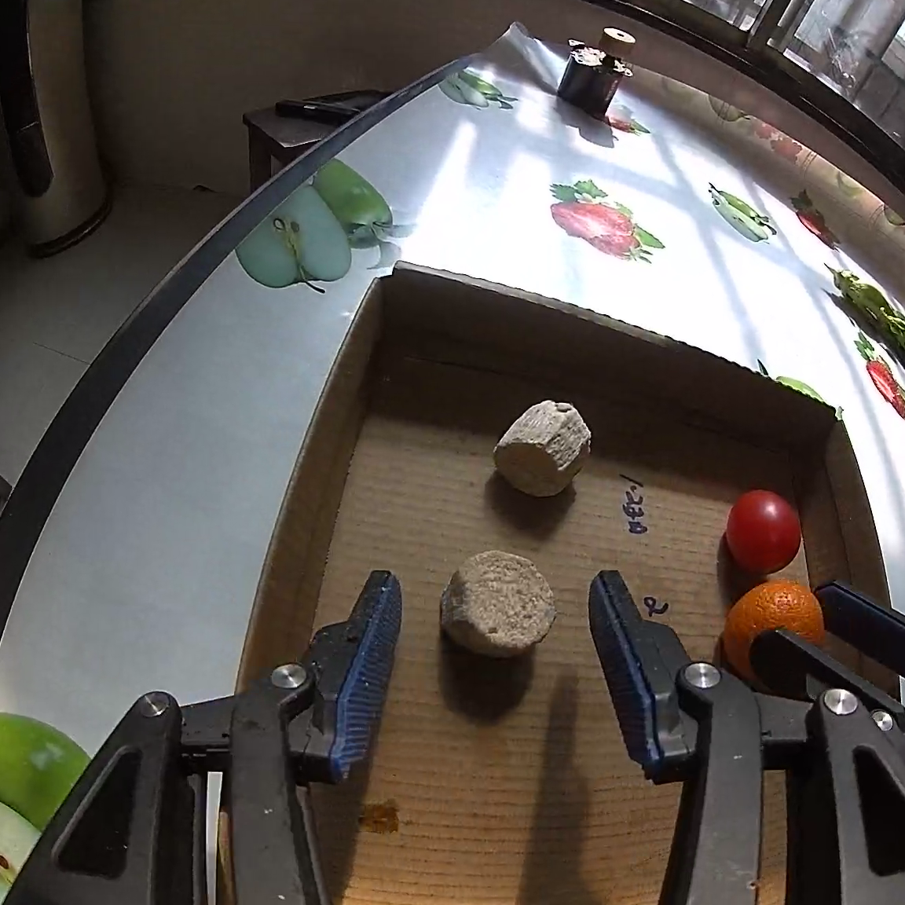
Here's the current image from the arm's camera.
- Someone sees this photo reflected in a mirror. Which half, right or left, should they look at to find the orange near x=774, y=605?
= left
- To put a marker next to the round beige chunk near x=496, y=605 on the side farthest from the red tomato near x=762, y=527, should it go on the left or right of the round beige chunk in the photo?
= left
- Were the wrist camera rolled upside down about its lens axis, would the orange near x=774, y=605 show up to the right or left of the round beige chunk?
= left
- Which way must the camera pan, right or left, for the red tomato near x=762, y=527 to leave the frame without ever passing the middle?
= left
